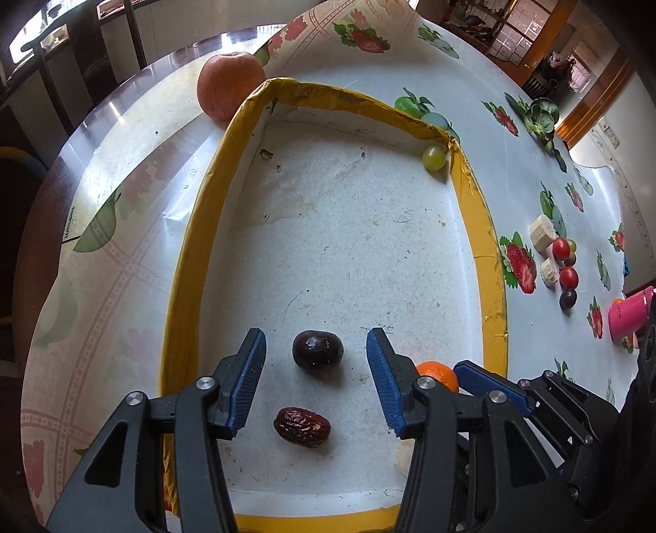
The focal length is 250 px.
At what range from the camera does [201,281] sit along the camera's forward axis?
0.12m

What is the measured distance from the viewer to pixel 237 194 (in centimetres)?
16.2

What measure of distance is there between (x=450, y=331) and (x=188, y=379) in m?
0.17

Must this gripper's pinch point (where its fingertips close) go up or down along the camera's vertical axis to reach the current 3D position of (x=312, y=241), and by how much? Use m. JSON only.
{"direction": "up", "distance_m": 0.053}

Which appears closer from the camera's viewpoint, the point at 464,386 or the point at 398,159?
the point at 464,386

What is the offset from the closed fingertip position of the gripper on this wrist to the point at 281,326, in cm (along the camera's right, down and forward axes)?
(-2.0, -0.2, 1.2)

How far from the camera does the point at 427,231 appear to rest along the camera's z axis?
0.19 metres

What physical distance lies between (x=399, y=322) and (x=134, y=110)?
0.42 m

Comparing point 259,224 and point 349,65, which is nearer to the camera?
point 259,224

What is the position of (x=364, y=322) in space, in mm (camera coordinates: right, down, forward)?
(30, 33, 152)

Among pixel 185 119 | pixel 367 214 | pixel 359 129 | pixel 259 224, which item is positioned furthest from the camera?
pixel 185 119

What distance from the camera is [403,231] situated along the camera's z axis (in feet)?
0.60

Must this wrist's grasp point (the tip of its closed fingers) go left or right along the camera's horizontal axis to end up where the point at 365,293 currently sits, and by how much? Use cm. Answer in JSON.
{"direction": "right", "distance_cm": 3.2}

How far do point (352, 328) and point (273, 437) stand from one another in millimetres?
81

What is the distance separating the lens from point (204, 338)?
12.6 cm

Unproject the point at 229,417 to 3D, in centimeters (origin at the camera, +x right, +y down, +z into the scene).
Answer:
(-2.7, 4.6, 6.6)

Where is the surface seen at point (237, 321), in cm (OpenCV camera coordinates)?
(-4.5, 3.0, 13.9)

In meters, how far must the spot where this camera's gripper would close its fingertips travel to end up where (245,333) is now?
0.04

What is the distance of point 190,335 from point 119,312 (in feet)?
0.23

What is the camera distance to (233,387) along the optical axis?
7.6 centimetres

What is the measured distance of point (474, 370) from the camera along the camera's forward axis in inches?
4.51

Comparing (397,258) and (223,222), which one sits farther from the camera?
(397,258)

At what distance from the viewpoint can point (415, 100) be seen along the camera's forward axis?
0.25 metres

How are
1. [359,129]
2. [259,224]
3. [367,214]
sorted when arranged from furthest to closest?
[359,129] → [367,214] → [259,224]

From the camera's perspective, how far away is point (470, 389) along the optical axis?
115 mm

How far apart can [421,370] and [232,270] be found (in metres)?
0.13

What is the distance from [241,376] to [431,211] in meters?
0.19
